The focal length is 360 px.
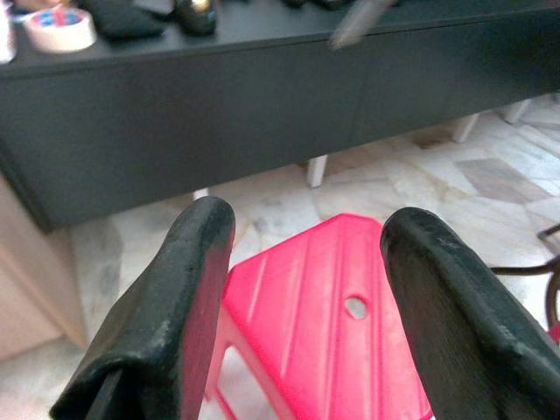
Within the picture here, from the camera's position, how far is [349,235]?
514 millimetres

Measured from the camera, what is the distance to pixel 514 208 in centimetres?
124.7

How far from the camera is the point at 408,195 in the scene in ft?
4.07

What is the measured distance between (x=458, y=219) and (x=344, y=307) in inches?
36.10

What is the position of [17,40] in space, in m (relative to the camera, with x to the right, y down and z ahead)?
(-0.419, -0.272, 0.557)

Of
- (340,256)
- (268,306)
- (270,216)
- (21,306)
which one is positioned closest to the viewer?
(268,306)

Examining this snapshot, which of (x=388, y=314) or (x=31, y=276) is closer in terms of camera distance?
(x=388, y=314)

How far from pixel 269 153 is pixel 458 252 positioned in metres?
0.83

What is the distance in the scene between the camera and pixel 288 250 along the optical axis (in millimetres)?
489

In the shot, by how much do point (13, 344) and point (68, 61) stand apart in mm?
502

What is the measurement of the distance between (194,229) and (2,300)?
64.6 cm

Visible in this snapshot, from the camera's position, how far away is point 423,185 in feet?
4.21

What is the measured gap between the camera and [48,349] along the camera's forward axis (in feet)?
2.33

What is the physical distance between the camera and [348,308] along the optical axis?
434 mm

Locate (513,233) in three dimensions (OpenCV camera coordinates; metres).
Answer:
(0.763, 0.069, 1.165)

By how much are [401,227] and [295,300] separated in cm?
36.1

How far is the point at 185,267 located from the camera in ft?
0.22

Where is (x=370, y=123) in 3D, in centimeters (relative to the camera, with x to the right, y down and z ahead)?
(24.8, -24.9, 99.8)

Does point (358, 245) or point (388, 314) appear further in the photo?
point (358, 245)

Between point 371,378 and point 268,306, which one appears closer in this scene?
point 371,378

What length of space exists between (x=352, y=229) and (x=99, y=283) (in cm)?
72.3

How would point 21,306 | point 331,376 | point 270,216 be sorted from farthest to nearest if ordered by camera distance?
point 270,216 → point 21,306 → point 331,376

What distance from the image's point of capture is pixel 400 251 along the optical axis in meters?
0.09
